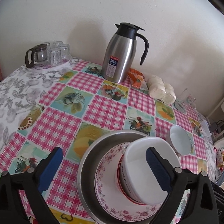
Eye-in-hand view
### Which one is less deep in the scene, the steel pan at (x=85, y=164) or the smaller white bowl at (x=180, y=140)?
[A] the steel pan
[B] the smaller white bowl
A

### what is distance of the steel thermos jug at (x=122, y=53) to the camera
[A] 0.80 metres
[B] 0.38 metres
B

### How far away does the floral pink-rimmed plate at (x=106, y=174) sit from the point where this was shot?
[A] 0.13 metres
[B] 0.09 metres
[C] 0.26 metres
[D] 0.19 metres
D

